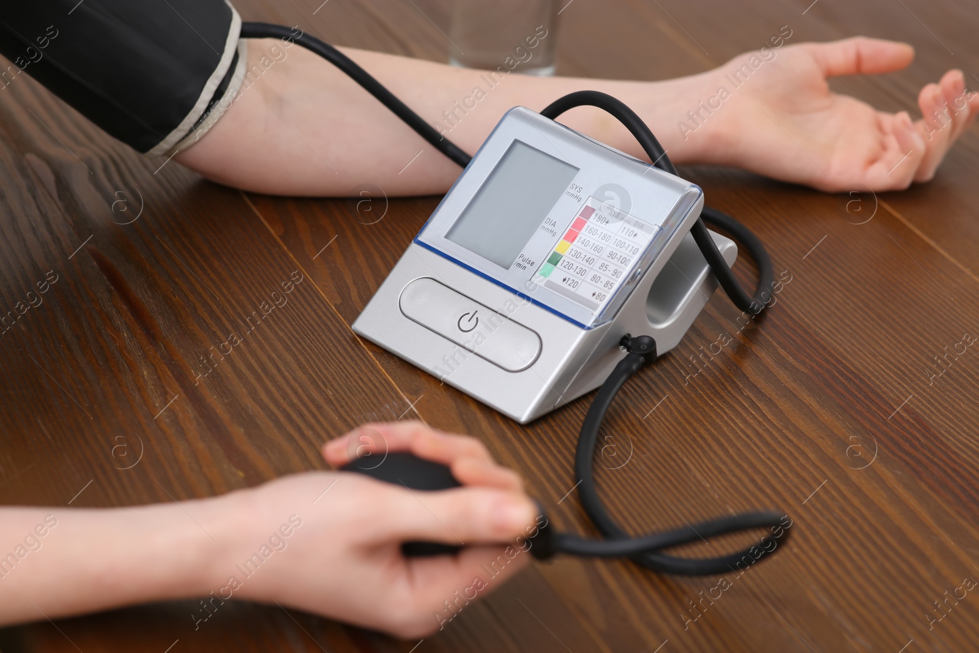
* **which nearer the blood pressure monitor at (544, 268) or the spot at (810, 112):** The blood pressure monitor at (544, 268)
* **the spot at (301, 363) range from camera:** 574 millimeters
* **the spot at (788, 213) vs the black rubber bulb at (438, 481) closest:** The black rubber bulb at (438, 481)
